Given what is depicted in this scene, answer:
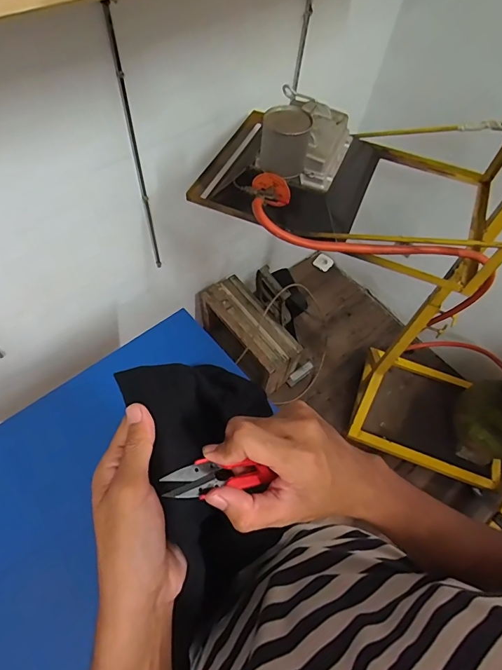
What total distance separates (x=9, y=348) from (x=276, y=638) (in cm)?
104.1

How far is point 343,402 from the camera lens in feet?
5.360

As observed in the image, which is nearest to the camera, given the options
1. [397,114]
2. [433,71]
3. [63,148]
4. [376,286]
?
[63,148]

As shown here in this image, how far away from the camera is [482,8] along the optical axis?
2.938ft

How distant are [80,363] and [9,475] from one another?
2.053 feet

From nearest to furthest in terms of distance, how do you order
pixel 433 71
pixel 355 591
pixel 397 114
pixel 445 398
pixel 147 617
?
pixel 147 617, pixel 355 591, pixel 433 71, pixel 397 114, pixel 445 398

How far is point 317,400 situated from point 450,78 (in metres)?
1.164

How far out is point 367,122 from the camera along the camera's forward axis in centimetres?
147.2

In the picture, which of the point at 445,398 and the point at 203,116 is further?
the point at 445,398

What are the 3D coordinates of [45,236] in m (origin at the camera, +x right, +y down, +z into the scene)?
(-0.498, -0.240, 0.953)

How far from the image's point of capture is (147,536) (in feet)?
0.763

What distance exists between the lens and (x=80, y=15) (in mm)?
647

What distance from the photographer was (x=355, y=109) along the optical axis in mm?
1478

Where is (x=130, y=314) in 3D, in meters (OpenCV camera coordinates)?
(-0.408, -0.070, 1.325)

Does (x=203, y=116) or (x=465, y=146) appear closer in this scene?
(x=203, y=116)

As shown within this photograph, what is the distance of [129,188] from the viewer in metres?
0.972

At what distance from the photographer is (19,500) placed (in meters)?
0.743

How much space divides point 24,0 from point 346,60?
4.346 feet

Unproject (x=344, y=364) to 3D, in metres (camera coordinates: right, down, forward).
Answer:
(0.398, 0.126, 1.676)

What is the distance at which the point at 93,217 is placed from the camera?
1000 millimetres

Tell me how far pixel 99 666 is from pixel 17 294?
3.166ft

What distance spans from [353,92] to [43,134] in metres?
1.123
